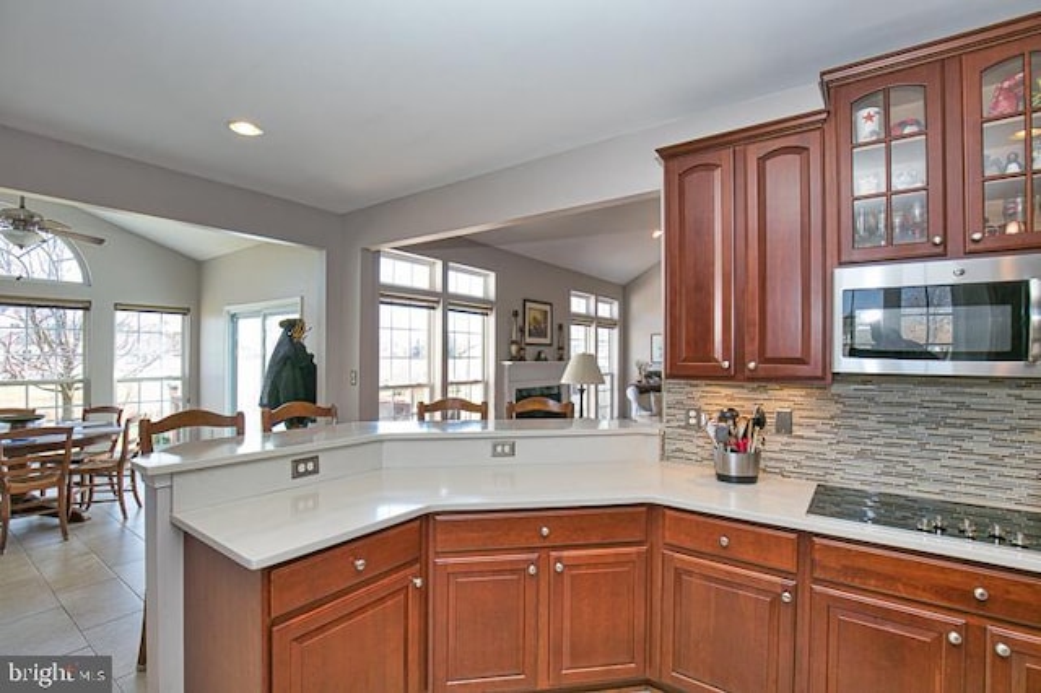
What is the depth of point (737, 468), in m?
2.24
